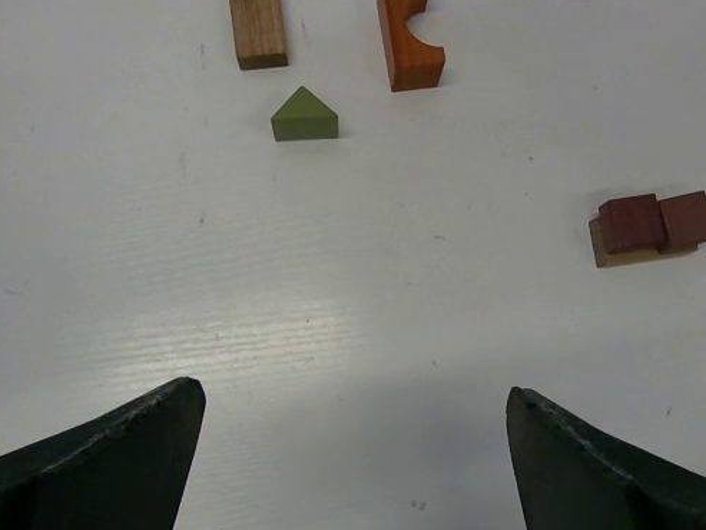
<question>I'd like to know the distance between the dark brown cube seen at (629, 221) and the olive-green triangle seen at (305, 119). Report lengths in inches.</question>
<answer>7.7 in</answer>
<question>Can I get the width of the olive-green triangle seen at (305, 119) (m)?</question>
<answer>0.033 m</answer>
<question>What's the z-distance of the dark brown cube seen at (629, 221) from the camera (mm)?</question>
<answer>322 mm</answer>
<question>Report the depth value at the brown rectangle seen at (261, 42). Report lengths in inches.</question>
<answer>13.0 in</answer>
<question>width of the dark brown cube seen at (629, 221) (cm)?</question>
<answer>3.5 cm</answer>
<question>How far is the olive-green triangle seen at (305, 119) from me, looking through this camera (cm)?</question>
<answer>31.9 cm</answer>
